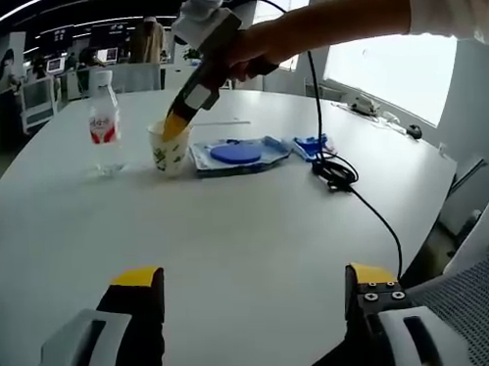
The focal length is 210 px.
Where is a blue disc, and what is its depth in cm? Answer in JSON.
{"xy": [239, 153], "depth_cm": 41.0}
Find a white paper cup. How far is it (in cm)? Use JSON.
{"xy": [169, 153], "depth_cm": 29.4}
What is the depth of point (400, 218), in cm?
32.4
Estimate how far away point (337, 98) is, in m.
2.394
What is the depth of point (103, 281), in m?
0.149
